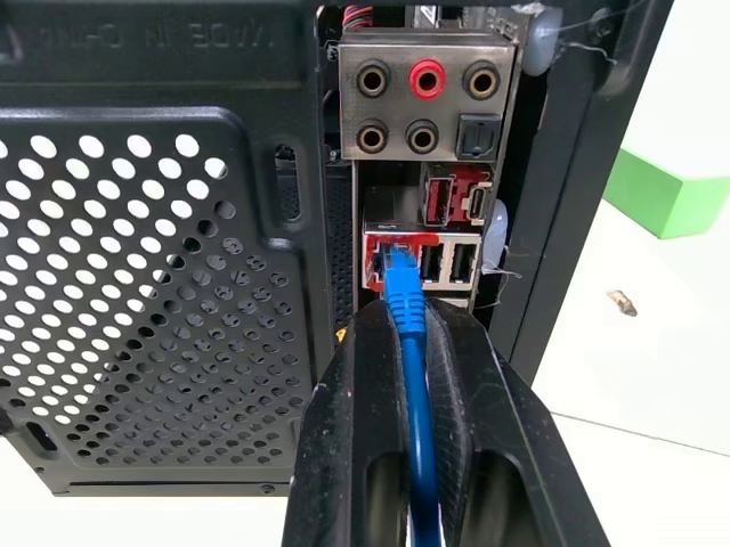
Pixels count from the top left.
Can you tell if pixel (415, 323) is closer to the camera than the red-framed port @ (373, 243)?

Yes.

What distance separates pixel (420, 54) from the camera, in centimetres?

Roughly 9.7 cm.

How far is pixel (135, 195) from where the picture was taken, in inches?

Its depth is about 4.0 in.

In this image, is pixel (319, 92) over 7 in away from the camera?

No.

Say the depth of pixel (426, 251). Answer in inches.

5.0 in.

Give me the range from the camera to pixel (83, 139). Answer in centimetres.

That's 9.2 cm.

